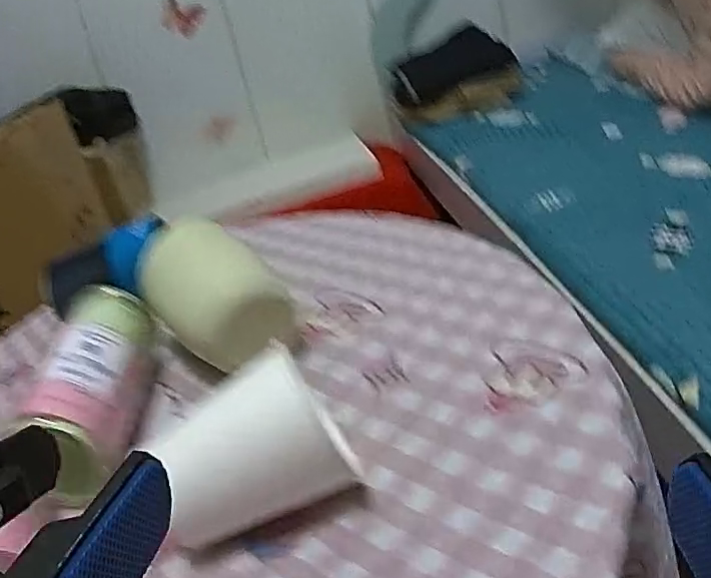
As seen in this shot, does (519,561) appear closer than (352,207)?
Yes

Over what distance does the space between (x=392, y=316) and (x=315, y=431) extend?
0.507 feet

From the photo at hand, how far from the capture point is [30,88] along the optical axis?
4.979 feet

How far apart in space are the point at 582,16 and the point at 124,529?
6.497ft

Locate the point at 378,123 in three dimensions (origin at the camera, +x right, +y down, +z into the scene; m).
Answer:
(0.062, -0.487, 1.786)

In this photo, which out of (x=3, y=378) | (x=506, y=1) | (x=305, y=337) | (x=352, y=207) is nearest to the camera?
(x=305, y=337)

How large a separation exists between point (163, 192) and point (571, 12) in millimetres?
1350

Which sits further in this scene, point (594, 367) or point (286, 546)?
point (594, 367)

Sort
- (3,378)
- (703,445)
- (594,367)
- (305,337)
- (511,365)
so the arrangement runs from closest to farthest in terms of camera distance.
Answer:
(594,367) < (511,365) < (305,337) < (3,378) < (703,445)

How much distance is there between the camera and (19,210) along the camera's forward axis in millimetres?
991

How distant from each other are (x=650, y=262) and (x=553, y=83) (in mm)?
937

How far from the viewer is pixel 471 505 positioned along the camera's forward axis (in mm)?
251

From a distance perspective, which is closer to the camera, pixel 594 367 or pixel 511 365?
pixel 594 367

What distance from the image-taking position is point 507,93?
1536 mm

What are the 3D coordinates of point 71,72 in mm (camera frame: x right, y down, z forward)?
(-805, -595, 1529)

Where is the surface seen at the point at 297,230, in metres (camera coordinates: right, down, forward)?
(-0.050, -0.050, 0.534)

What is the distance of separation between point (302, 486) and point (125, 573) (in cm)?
16.3

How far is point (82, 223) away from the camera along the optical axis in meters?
1.180

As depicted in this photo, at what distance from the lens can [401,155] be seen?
168.9cm

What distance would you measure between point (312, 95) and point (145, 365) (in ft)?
4.804

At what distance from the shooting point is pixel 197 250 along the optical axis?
379 millimetres

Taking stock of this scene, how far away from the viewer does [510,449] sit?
0.271 meters

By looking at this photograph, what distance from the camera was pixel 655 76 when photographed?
50.95 inches
